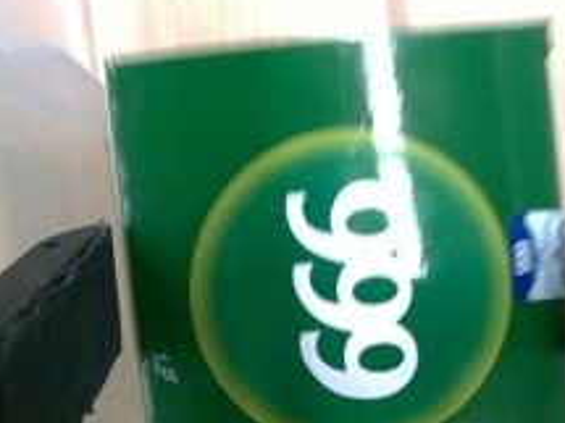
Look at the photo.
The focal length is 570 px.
how far away is the point at column 187, row 172 from the camera in this shot
[A] 9.5 cm
[B] 6.5 cm
[C] 13.8 cm
A
Is the point at column 384, row 400 nearer the camera than the point at column 69, row 193 is?
[A] Yes
[B] No
A
Who's closer to the camera, the point at column 9, row 161 or the point at column 403, row 214?
[A] the point at column 403, row 214
[B] the point at column 9, row 161
A
how far apart the point at column 9, row 161 and the point at column 69, row 193
[A] 3.3 cm
[B] 2.1 cm
B
How much distance separates the camera from the point at column 513, row 203?
[A] 17.7 cm
[B] 9.6 cm
B
Depth to the point at column 379, row 74, please.
[A] 9.4 cm
[B] 5.1 cm
[C] 17.3 cm
[D] 2.8 cm
A
How far does the point at column 187, row 172 sit from the point at column 379, row 74?
[A] 0.9 cm
[B] 0.5 cm
[C] 1.8 cm
[D] 3.6 cm
D
